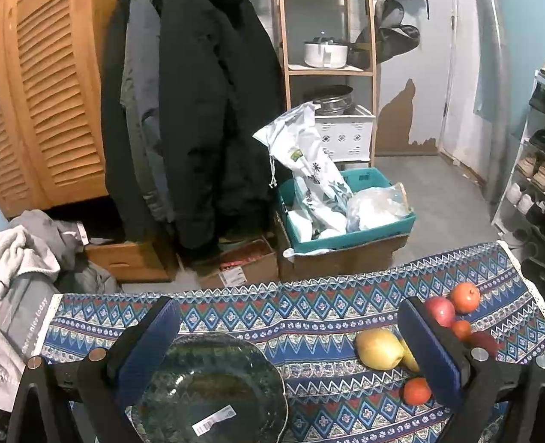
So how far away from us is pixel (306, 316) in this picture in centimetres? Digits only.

43.0

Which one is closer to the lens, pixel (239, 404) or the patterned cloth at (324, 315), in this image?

pixel (239, 404)

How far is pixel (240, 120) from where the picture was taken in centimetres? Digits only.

60.6

